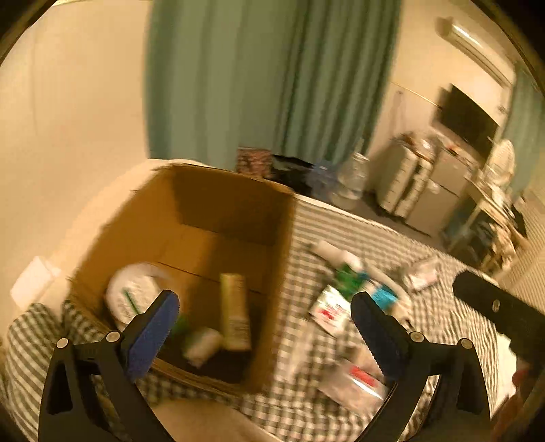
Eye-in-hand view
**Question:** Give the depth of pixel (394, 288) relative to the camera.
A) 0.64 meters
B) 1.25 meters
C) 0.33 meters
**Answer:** C)

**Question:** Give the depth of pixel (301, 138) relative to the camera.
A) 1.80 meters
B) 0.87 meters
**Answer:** A)

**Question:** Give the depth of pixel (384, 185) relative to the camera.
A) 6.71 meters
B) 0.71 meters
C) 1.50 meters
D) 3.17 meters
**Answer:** C)

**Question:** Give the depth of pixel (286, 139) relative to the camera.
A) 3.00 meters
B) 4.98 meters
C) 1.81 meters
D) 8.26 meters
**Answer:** C)

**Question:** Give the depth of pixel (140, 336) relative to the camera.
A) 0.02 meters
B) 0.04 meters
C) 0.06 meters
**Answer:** C)

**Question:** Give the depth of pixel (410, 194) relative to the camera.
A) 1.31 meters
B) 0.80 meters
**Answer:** A)

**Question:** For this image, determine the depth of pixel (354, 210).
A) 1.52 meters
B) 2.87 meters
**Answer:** A)

